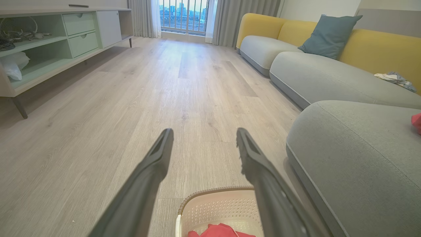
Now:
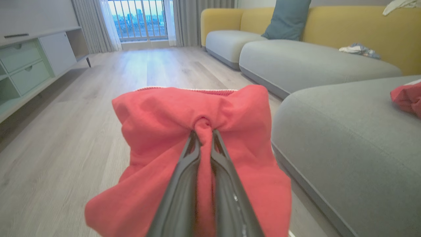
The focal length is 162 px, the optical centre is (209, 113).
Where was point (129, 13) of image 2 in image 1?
[175, 6]
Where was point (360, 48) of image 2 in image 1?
[397, 77]
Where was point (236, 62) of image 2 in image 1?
[267, 69]
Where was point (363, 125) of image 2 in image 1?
[377, 138]
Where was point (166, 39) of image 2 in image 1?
[203, 35]
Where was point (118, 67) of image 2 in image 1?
[155, 52]
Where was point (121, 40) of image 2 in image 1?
[162, 28]
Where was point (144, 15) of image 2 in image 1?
[188, 10]
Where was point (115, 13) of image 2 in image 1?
[162, 3]
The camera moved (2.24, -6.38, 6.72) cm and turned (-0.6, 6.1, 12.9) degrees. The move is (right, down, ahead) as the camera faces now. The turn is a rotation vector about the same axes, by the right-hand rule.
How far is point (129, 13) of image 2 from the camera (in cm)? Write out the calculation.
In image 1: (175, 6)
Lens distortion: small
Without the rotation = (175, 6) rotated by (0.6, -6.1, -12.9) degrees = (132, 12)
Shift in x = 132 - 129 = 3 px, too small to triangulate
Depth ≈ 307.9 cm
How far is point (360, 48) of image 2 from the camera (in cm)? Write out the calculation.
In image 1: (397, 77)
Lens distortion: too large to triangulate
Depth ≈ 102.8 cm
